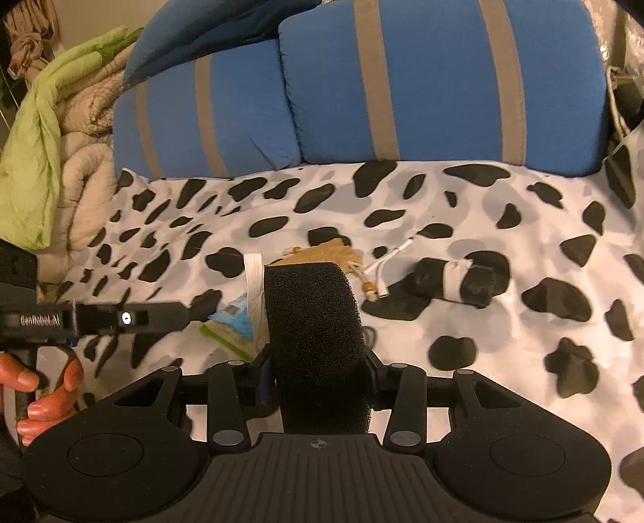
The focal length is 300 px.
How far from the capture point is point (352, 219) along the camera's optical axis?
0.449 metres

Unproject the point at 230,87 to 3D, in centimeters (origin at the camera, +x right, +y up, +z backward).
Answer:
(-18.3, 40.1, -51.9)

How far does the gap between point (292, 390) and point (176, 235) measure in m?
0.579

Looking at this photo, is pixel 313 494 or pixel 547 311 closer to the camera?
pixel 313 494

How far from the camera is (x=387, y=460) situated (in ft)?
0.168

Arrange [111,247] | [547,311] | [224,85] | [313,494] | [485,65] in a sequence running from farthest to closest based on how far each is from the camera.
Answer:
[111,247], [224,85], [485,65], [547,311], [313,494]

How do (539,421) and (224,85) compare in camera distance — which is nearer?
(539,421)

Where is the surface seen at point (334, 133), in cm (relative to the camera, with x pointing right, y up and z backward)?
(2.9, 26.6, -50.4)

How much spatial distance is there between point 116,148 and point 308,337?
899 mm

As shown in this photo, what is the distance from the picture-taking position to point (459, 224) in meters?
0.362

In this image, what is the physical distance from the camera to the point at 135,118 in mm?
606

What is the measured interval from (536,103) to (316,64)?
0.370m

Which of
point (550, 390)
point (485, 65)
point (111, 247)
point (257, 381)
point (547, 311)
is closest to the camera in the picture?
point (257, 381)

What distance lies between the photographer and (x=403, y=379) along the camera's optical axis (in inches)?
3.36

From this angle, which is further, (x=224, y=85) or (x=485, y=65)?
(x=224, y=85)

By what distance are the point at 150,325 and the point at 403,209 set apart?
14.23 inches

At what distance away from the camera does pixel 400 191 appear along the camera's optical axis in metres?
0.442

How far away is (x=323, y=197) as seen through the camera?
1.634ft

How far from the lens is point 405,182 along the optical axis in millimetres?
446

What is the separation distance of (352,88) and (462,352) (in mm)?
434

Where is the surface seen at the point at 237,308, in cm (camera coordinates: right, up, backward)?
(-9.3, -3.3, -33.9)

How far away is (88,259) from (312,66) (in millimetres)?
702

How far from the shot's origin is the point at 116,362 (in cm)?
37.8
